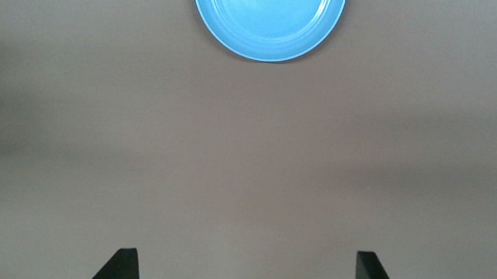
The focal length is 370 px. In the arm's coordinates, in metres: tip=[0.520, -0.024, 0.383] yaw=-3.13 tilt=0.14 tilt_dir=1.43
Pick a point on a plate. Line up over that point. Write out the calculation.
Plate: at (263, 25)
Where the gripper would land: (269, 99)
Offset right in the image ≈ -0.007 m
Offset up in the image ≈ 0.105 m
Image right, in the arm's axes = (cos(yaw), sin(yaw)) = (cos(-3.13), sin(-3.13)) = (-1.000, -0.012)
Image up, in the arm's axes = (-sin(yaw), cos(yaw)) = (0.012, -1.000)
Move = offset right × image right + offset up × image up = -0.007 × (-1.000, -0.012) + 0.105 × (0.012, -1.000) = (0.008, -0.105) m
Goal = tip + move = (0.520, -0.024) + (0.008, -0.105) = (0.528, -0.129) m
Length of the move = √(0.008² + (-0.105)²) = 0.105 m
Lined up already (within 0.02 m)? 0.105 ≥ 0.02, so no
